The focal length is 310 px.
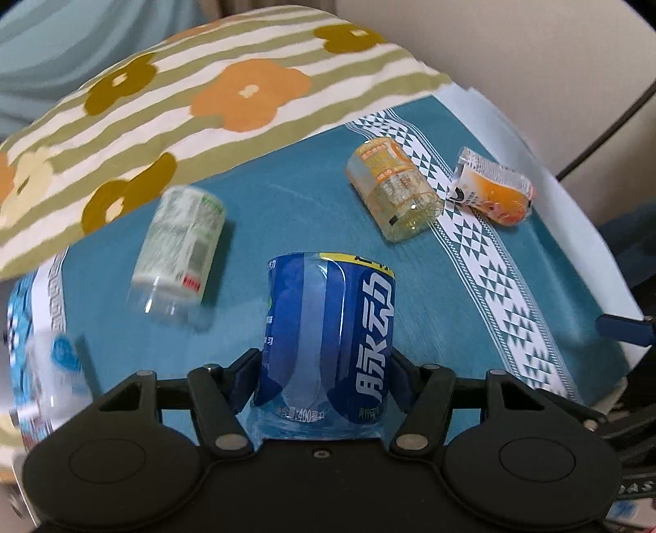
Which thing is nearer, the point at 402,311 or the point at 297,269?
the point at 297,269

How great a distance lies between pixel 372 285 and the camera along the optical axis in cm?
12.4

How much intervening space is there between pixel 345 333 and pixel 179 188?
0.187 metres

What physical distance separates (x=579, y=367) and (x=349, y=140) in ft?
1.179

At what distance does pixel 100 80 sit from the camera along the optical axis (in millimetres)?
618

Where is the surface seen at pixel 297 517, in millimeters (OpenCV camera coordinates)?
(-4, 39, 41)

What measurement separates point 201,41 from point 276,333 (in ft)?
3.273

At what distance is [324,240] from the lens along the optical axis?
0.271 meters

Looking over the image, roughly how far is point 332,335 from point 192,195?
172 mm

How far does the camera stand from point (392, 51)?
1.982ft

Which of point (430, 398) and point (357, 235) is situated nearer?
point (430, 398)

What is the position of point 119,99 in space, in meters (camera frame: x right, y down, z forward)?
(-0.557, -0.510, 0.584)

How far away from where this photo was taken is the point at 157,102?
0.579 m

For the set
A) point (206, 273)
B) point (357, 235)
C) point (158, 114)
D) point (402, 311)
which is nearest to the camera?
point (206, 273)

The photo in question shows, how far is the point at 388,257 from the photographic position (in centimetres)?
26.7

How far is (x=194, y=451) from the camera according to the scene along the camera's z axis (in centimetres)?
5.5

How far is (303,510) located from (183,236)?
0.208 meters

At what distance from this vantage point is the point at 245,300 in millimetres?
252

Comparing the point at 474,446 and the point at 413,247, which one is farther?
the point at 413,247

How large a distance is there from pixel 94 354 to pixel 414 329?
0.301 m

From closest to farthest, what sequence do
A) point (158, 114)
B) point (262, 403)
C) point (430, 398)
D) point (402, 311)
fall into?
point (430, 398), point (262, 403), point (402, 311), point (158, 114)

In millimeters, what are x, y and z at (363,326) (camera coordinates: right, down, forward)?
(16, 16, 119)

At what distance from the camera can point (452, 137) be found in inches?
12.64
